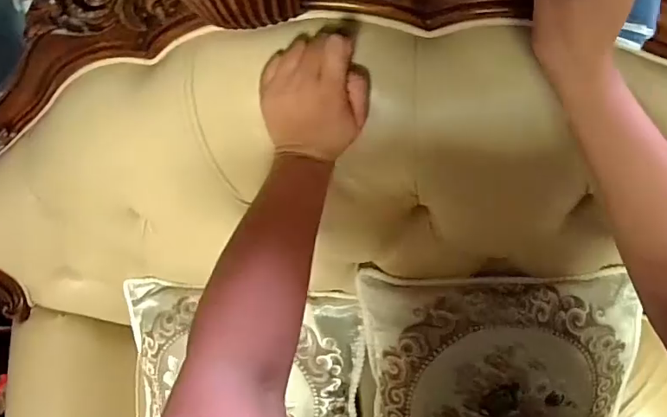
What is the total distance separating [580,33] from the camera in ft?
1.012

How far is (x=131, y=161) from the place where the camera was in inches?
25.15

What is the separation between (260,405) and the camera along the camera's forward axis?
1.053 feet

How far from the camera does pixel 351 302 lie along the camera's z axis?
2.833 ft

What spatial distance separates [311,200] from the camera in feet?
1.501

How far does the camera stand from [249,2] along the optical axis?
0.431 m

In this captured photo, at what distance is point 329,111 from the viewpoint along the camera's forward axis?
451 mm

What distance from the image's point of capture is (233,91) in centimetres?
51.3
